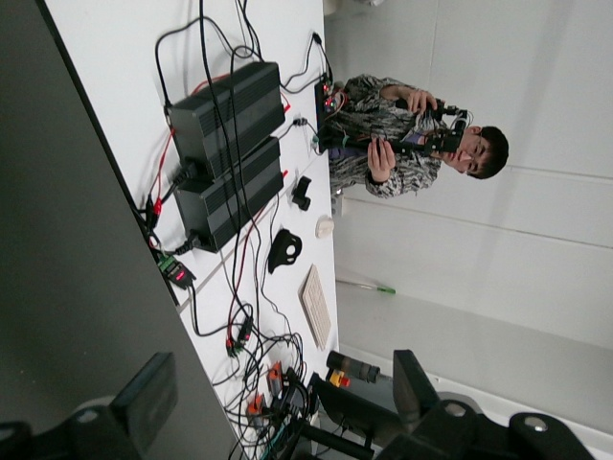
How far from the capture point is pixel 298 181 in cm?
100.0

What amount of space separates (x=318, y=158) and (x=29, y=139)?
31.02 inches

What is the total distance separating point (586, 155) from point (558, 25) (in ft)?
2.090

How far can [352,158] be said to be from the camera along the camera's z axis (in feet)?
5.201

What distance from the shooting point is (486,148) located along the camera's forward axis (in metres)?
1.411

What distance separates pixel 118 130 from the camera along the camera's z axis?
0.479m

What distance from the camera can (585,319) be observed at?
7.707 ft

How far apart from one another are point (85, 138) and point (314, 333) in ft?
3.699

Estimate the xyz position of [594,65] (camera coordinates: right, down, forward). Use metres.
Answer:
(1.244, -0.735, 1.611)

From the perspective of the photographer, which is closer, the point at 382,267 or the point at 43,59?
the point at 43,59

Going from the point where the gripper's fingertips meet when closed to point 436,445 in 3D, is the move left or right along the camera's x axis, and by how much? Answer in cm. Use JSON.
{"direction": "right", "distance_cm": 3.9}

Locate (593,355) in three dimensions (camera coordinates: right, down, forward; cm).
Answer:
(183.9, 78.6, 238.6)

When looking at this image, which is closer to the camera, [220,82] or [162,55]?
[162,55]

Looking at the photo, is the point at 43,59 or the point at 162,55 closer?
the point at 43,59

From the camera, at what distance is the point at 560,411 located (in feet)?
7.036

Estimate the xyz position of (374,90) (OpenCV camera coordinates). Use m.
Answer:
(0.260, -0.572, 1.477)

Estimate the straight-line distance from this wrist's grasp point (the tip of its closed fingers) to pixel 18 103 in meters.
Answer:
0.396

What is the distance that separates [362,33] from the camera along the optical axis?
76.47 inches

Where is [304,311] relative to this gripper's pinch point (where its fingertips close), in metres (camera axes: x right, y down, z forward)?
(-0.009, 0.204, 1.103)

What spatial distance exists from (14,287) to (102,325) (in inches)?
5.37

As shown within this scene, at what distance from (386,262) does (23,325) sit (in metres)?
2.524

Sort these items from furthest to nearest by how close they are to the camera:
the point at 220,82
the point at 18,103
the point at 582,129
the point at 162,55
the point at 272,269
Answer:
the point at 582,129 > the point at 272,269 > the point at 220,82 > the point at 162,55 > the point at 18,103

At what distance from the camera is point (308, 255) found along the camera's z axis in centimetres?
119.9

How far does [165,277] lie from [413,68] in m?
1.804

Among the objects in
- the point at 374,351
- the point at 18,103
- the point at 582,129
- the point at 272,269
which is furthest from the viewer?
the point at 374,351

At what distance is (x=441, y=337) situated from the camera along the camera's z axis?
2.589m

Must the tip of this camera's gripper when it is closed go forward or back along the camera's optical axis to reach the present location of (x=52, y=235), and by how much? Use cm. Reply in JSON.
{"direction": "forward", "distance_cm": 25.9}
